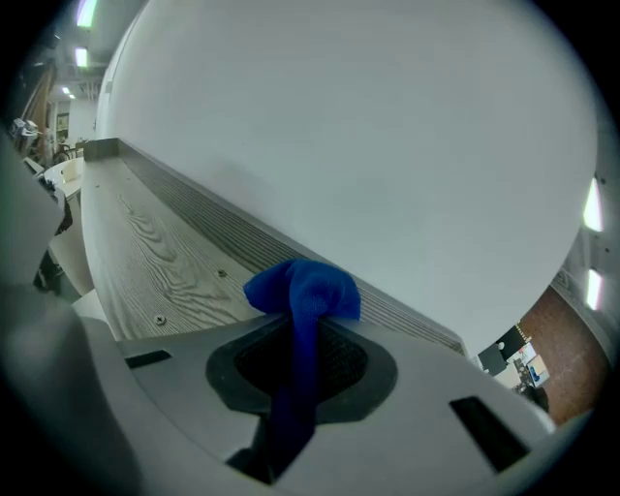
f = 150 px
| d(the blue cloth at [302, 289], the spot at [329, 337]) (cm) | 3.8 |
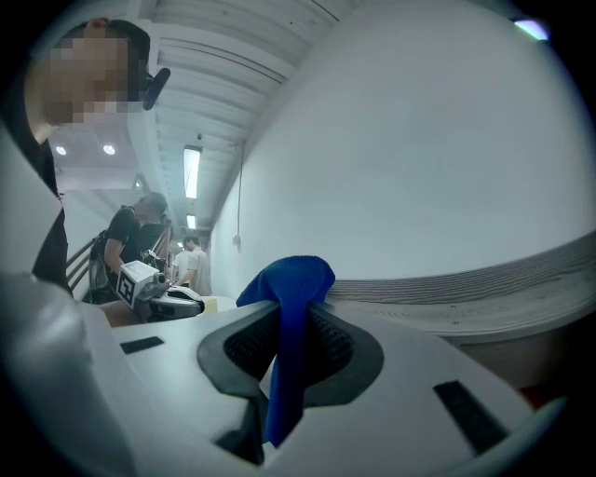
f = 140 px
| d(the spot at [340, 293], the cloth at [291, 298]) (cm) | 30.5 |
